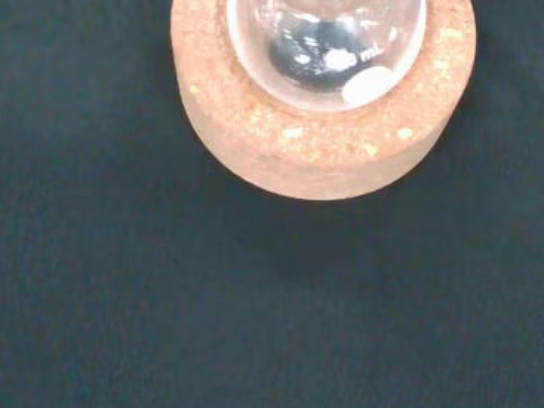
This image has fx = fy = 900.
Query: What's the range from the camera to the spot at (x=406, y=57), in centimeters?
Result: 22.0 cm
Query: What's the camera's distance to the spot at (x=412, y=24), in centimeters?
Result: 22.0 cm
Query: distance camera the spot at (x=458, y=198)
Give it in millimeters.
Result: 246 mm
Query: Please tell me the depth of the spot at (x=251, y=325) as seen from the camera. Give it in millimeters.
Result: 234 mm
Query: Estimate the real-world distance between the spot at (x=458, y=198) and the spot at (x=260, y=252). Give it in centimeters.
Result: 5.6 cm
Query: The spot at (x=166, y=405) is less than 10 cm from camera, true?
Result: no
